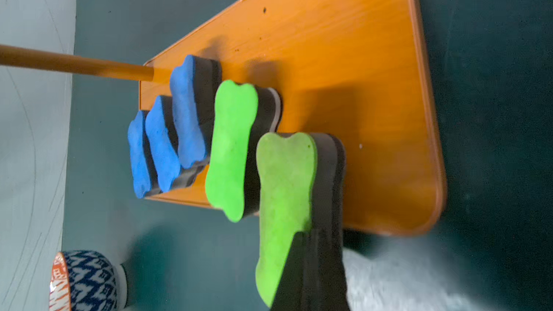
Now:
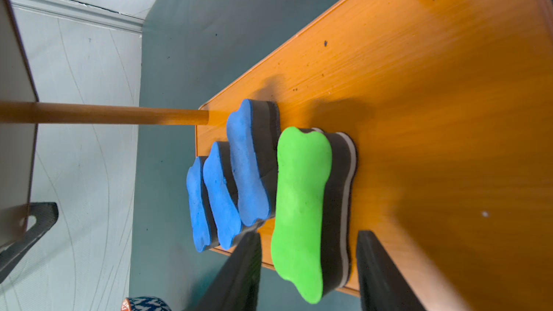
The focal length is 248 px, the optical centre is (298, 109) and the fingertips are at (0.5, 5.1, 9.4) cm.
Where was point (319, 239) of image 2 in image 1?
[244, 171]
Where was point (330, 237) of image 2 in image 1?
[252, 171]
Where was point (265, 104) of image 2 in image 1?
[209, 62]
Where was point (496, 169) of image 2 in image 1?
[369, 113]
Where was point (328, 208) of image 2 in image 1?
[252, 145]
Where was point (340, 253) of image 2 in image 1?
[259, 185]
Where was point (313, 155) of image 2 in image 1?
[243, 104]
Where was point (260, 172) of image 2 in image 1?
[199, 120]
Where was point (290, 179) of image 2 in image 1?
[224, 125]
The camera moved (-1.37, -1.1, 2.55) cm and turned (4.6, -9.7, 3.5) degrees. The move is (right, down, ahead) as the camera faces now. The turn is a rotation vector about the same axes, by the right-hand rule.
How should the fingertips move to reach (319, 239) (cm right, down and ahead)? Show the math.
Match in image 1: (244, 171)
Lens distortion: small
With the camera's turn undone = (244, 171) rotated by (-4.6, 9.7, -3.5) degrees = (291, 193)
Disparity in y = 193 − 239 = -46 px
Pixels from centre = 193 − 109 = 84 px
Depth = (focal length × move down − pixels from centre × move ahead) / disparity = (248 × (-1.1) − 84 × 2.55) / (-46) = (-272.8 − 214.2) / (-46) = -487 / (-46) = 10.6 cm
Right of the camera ≈ 0.9 cm
Down from the camera ≈ 5.2 cm
From the fingertips = (right, down, depth) − fingertips = (0.9, 5.2, 10.6) − (0.5, 5.1, 9.4) = (0.4, 0.1, 1.2) cm
Between the fingers? maybe
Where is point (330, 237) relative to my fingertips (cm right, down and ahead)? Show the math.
Match in image 1: (252, 171)
Lens distortion: small
With the camera's turn undone = (252, 171) rotated by (-4.6, 9.7, -3.5) degrees = (298, 193)
Disparity in y = 193 − 237 = -44 px
Pixels from centre = 193 − 109 = 84 px
Depth = (focal length × move down − pixels from centre × move ahead) / disparity = (248 × (-1.1) − 84 × 2.55) / (-44) = (-272.8 − 214.2) / (-44) = -487 / (-44) = 11.1 cm
Right of the camera ≈ 1.4 cm
Down from the camera ≈ 5.4 cm
From the fingertips = (right, down, depth) − fingertips = (1.4, 5.4, 11.1) − (0.5, 5.1, 9.4) = (0.9, 0.3, 1.7) cm
Between the fingers? maybe
